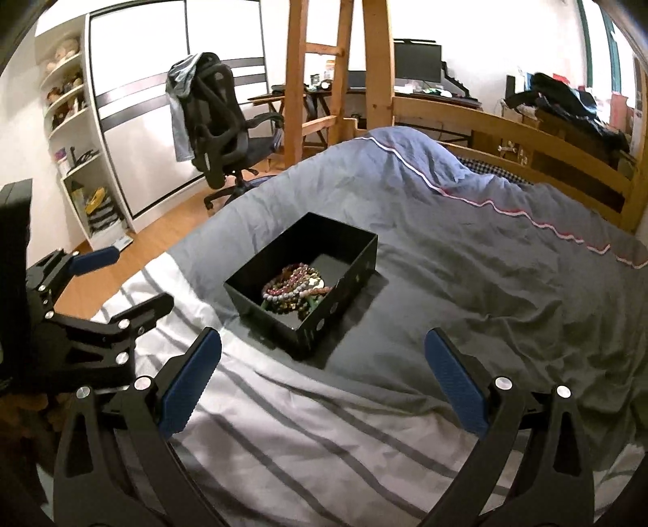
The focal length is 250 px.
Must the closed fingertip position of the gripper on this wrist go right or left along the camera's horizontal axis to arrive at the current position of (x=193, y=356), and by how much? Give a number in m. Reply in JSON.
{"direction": "left", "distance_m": 0.051}

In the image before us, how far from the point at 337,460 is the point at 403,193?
0.465m

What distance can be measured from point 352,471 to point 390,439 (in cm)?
5.2

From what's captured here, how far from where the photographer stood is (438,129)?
63.88 inches

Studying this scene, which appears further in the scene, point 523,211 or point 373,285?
point 523,211

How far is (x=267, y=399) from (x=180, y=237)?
155.4 cm

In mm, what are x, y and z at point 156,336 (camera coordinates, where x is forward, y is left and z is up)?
(247, 205, -90)

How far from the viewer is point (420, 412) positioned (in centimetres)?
20.4

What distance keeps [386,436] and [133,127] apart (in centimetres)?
215.9

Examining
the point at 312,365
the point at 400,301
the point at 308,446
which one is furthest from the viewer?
the point at 400,301

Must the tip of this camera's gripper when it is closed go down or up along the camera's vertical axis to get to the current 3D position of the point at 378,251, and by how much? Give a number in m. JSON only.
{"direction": "up", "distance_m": 0.053}

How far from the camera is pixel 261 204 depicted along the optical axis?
0.438 meters

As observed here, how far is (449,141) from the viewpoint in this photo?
1594 millimetres

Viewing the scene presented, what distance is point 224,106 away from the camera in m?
1.085

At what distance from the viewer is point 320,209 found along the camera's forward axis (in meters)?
0.451

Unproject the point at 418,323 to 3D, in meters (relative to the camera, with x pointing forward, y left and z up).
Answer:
(0.290, -0.118, -0.076)

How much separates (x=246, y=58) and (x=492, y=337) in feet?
9.141

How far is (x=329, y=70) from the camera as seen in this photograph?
1.731 meters

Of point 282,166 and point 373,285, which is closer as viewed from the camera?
point 373,285

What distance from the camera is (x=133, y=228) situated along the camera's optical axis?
5.057 ft

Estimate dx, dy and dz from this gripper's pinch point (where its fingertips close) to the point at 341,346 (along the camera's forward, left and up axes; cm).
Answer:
(14.5, -1.9, -5.9)

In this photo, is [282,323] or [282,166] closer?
[282,323]

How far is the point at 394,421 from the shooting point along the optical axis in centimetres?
19.9

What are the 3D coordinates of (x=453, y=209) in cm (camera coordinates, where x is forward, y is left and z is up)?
(45.3, -26.3, 10.7)

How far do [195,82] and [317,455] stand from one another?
1486mm

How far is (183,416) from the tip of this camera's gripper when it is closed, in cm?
8.3

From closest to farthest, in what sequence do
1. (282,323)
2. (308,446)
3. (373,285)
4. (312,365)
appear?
1. (308,446)
2. (282,323)
3. (312,365)
4. (373,285)
